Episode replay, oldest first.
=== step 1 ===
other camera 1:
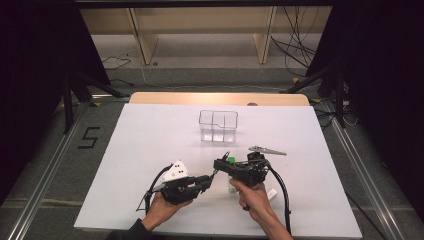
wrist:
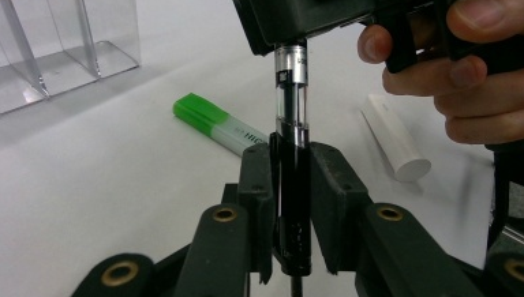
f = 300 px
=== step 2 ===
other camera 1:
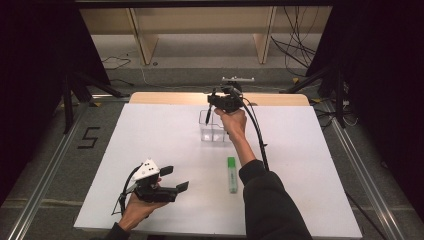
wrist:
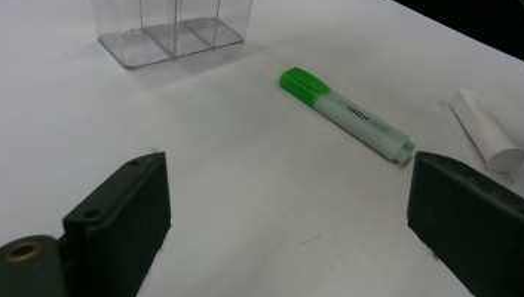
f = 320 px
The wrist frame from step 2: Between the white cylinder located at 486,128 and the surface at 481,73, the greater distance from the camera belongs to the surface at 481,73.
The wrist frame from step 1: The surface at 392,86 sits one hundred sixty-six millimetres from the camera.
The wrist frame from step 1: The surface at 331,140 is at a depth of two hundred fifty-six millimetres.
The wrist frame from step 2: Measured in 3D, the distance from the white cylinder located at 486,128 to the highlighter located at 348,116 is one hundred twenty-two millimetres.
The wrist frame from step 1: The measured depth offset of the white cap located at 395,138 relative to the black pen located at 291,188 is one hundred forty-seven millimetres.
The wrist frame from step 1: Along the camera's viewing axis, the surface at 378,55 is one hundred forty-six millimetres out.
